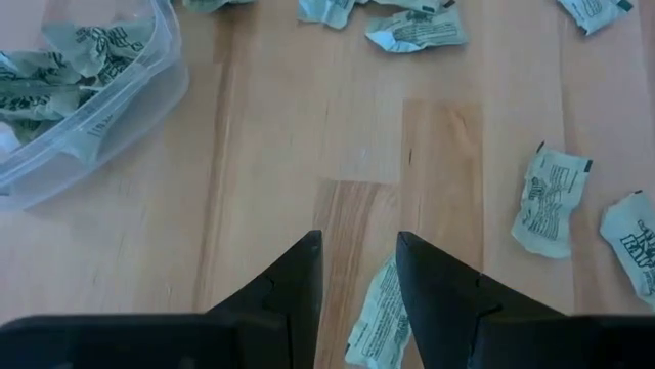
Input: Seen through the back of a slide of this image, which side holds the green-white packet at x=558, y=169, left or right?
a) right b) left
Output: b
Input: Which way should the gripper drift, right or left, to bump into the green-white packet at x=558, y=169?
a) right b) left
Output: a
